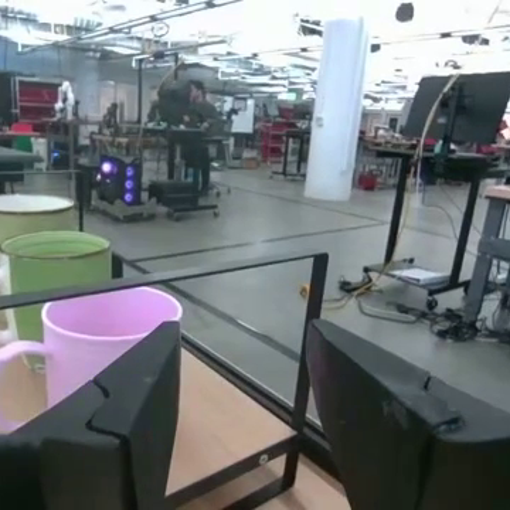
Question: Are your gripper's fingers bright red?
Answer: No, the gripper's fingers are black.

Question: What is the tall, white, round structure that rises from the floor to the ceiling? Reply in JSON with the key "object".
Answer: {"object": "column"}

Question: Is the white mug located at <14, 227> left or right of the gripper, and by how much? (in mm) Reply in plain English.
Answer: Around 181 mm left.

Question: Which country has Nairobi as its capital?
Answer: Kenya

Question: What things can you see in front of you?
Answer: I can see mugs, a black metal frame, a wooden surface, a white column, a monitor on a stand, cables on the floor and a computer with purple lights.

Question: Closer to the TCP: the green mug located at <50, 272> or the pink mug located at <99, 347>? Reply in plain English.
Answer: That's the pink mug.

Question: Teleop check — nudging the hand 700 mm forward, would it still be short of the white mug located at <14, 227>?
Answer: no

